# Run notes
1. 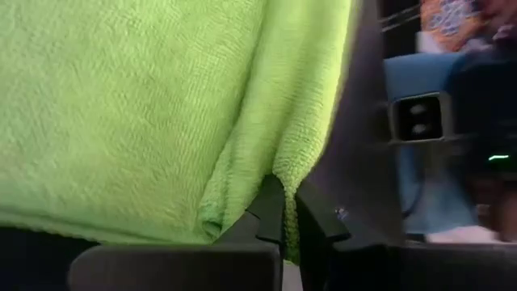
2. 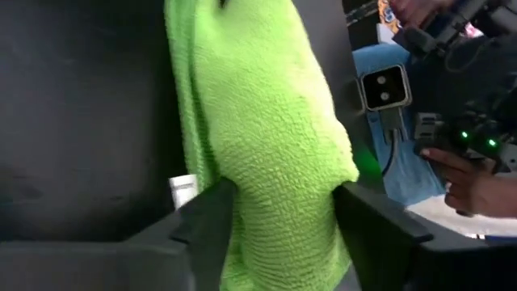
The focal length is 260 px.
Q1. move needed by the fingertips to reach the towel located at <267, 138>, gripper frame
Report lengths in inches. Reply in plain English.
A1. The displacement from the fingertips to the towel located at <267, 138> in the end-effector frame is 0.3 inches left, 1.0 inches up and 0.2 inches back.

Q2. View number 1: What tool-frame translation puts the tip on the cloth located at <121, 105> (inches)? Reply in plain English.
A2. Seen from the gripper's frame, the fingertips reach the cloth located at <121, 105> by moving 2.5 inches left, 1.4 inches up and 0.1 inches forward.

